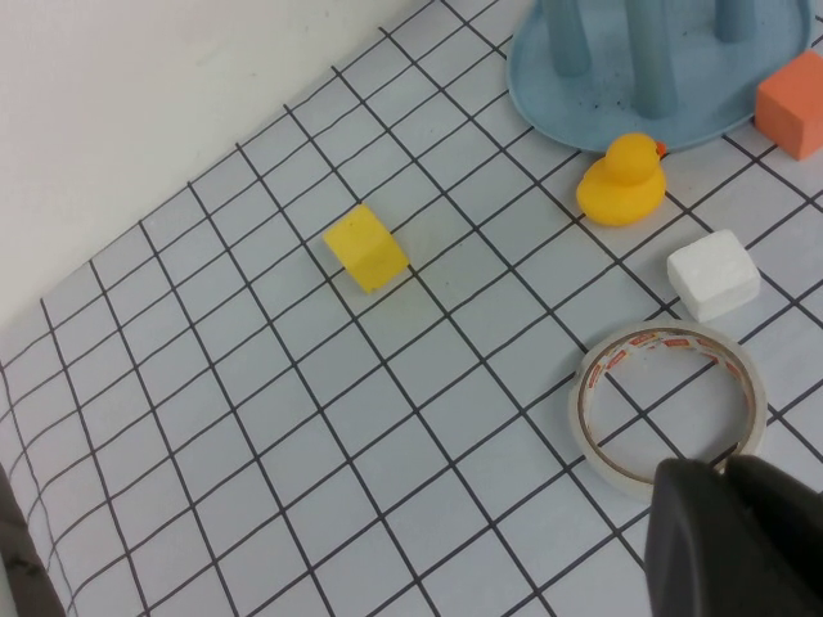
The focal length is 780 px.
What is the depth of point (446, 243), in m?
0.505
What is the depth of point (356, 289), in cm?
51.3
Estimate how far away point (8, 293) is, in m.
0.605
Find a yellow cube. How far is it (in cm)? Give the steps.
Location: (361, 243)
Edge pixels: (342, 220), (390, 278)
Span in the image = √((390 − 342)² + (278 − 220)²) = 75 px
Physical span ≈ 4.8 cm
Depth = focal length × physical span ÷ span in the image = 780 × 4.8 ÷ 75 = 49.9 cm
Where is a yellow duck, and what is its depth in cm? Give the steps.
Location: (621, 189)
Edge pixels: (594, 220), (662, 144)
Span in the image = √((662 − 594)² + (220 − 144)²) = 102 px
Physical span ≈ 5.6 cm
Depth = focal length × physical span ÷ span in the image = 780 × 5.6 ÷ 102 = 42.8 cm
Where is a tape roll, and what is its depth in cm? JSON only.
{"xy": [661, 333], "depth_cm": 40.7}
